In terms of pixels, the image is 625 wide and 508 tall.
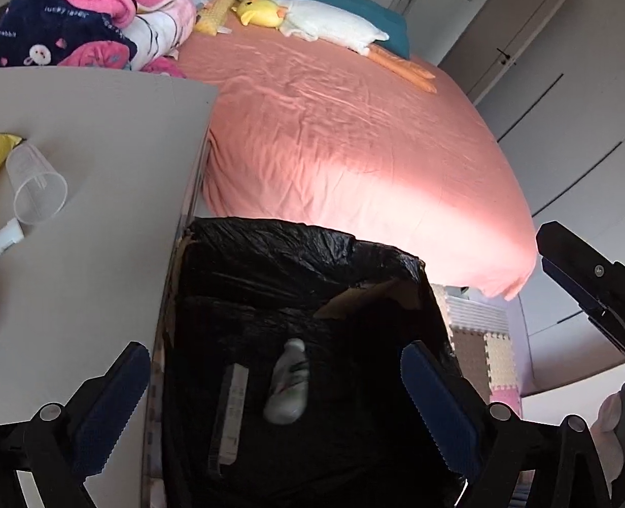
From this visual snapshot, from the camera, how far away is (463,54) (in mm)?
2302

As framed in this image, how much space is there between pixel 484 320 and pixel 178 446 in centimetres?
162.1

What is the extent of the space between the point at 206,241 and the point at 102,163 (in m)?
0.144

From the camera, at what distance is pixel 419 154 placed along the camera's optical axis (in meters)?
0.994

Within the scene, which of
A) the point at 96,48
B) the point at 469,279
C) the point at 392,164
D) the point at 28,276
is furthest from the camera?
the point at 469,279

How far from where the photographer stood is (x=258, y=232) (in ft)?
1.119

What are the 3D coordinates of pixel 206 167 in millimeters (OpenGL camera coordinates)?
(-272, 227, -757)

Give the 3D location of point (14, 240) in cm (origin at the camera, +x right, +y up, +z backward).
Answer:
(-19.6, 1.1, -13.6)

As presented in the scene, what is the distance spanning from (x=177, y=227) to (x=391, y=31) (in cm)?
184.2

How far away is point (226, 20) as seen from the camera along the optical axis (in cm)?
99.0

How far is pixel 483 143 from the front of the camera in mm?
1343

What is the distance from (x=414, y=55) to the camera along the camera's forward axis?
1.758 meters

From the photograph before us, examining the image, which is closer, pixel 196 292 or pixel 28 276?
pixel 28 276

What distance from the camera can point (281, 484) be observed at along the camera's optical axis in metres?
0.366

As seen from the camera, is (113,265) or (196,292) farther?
(196,292)

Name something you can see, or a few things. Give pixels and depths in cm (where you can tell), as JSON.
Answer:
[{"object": "white table", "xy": [99, 156], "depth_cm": 20.2}, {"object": "bin liner", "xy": [276, 258], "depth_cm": 36.4}, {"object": "white bottle", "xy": [287, 384], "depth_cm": 42.2}, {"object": "nightstand", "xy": [73, 156], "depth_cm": 19.1}, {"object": "black-lined cardboard bin", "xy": [378, 268], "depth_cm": 41.6}, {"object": "clear plastic cup", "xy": [38, 187]}]

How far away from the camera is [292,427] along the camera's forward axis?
1.368 feet

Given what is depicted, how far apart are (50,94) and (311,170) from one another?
65.0 centimetres
